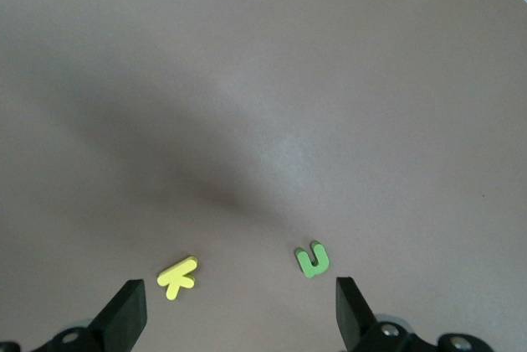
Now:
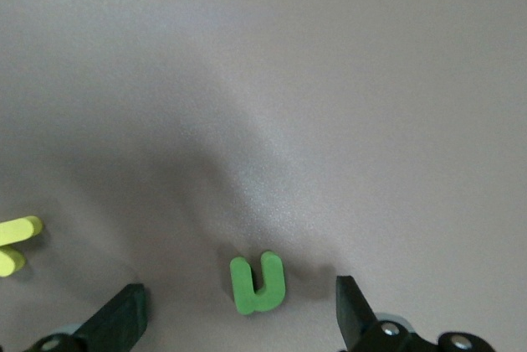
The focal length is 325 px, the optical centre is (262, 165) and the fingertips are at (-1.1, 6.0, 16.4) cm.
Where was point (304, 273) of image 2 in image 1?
[338, 249]
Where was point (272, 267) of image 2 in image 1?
[319, 250]
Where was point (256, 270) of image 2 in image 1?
[310, 253]
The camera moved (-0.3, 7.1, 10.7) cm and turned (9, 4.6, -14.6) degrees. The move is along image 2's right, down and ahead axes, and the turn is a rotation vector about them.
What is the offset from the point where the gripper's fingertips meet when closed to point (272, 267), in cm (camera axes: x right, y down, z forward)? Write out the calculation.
Same point in image 1: (319, 250)
Lens distortion: small
Without the rotation = (319, 250) rotated by (-9, -4.6, 14.6) degrees = (264, 315)
Shift in y = 315 - 267 = 48 px
Pixels from centre = 315 - 165 = 150 px
Depth = (focal length × move down - pixels from centre × move ahead) / shift = (325 × 7.1 - 150 × 10.7) / 48 = (2307.5 - 1605) / 48 = 702.5 / 48 = 14.6 cm
Right of the camera = (x - centre x) × depth / focal length = (272 - 262) × 14.6 / 325 = 0.4 cm
Down from the camera = (y - centre y) × depth / focal length = (267 - 165) × 14.6 / 325 = 4.6 cm
From the fingertips = (right, down, depth) - fingertips = (0.4, 4.6, 14.6) - (-1.1, 6.0, 16.4) = (1.5, -1.4, -1.8) cm
Is that point where the fingertips would close? maybe
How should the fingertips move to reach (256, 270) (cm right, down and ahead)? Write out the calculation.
Same point in image 1: (310, 253)
Lens distortion: small
Without the rotation = (310, 253) rotated by (-9, -4.6, 14.6) degrees = (254, 316)
Shift in y = 316 - 270 = 46 px
Pixels from centre = 316 - 165 = 151 px
Depth = (focal length × move down - pixels from centre × move ahead) / shift = (325 × 7.1 - 151 × 10.7) / 46 = (2307.5 - 1615.7) / 46 = 691.8 / 46 = 15.0 cm
Right of the camera = (x - centre x) × depth / focal length = (256 - 262) × 15.0 / 325 = -0.3 cm
Down from the camera = (y - centre y) × depth / focal length = (270 - 165) × 15.0 / 325 = 4.8 cm
From the fingertips = (right, down, depth) - fingertips = (-0.3, 4.8, 15.0) - (-1.1, 6.0, 16.4) = (0.8, -1.2, -1.4) cm
Is that point where the fingertips would close? maybe
